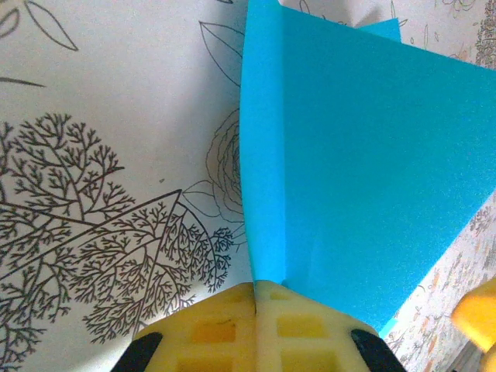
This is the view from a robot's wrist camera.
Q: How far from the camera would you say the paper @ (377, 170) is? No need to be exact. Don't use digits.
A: ten centimetres
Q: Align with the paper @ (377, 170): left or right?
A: right
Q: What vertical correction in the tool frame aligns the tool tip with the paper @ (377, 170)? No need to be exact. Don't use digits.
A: up: three centimetres
